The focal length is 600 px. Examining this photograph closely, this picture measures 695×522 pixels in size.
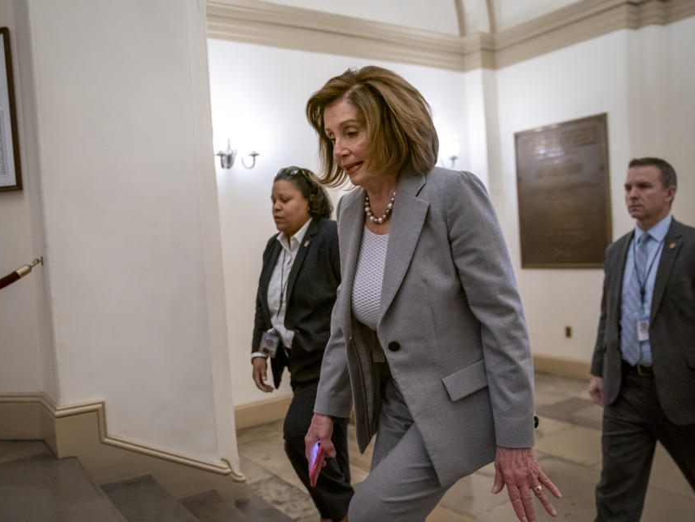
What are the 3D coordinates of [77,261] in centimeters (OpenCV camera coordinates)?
(-137, 0, 300)

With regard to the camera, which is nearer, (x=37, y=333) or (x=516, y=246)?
(x=37, y=333)

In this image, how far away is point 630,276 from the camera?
3.04 metres

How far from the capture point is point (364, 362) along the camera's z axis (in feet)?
6.02

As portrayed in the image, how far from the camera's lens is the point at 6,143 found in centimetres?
324

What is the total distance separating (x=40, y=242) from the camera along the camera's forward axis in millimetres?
3102

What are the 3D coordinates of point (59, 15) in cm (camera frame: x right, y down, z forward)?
(-144, -122, 295)

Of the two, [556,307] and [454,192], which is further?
[556,307]

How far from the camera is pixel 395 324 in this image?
1.65 meters

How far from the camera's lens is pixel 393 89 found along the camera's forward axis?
1.73m

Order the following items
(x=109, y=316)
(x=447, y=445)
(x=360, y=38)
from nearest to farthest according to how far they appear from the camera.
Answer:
(x=447, y=445)
(x=109, y=316)
(x=360, y=38)

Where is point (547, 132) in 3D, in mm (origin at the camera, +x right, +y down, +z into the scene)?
(2289, -1474, 6949)

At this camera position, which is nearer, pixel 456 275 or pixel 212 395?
pixel 456 275

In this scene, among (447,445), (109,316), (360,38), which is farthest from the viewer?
(360,38)

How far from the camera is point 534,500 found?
3.75 meters

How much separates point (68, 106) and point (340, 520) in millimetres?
2488

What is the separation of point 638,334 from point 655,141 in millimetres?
4031

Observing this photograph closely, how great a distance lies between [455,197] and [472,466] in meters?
0.73

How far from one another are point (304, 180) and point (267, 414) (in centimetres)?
308

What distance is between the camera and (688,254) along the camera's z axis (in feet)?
9.28

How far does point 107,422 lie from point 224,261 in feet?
8.17

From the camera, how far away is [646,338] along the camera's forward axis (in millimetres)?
2863

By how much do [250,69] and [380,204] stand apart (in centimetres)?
420
